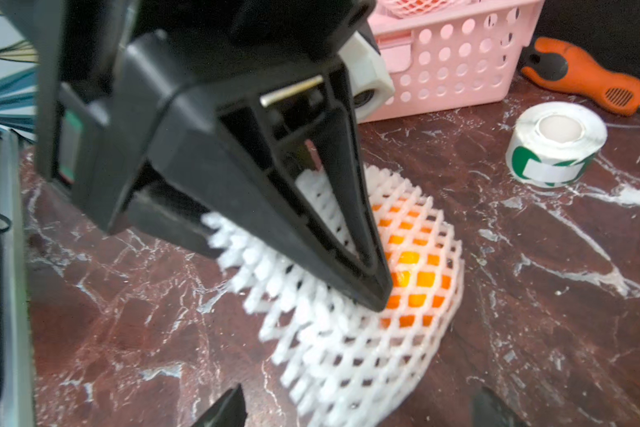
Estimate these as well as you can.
[request] Is the orange-handled screwdriver at <558, 66> leftward or rightward of the gripper?
[reply] right
[request] How far across, left or right, is the tape roll at <558, 138> from the jaws? Measure in meters. Leave out the unit. Use signs: + is right.
[reply] 0.139
[request] Based on the hand-eye camera, up or down to aim at the orange-handled screwdriver at <558, 66>?
[reply] up
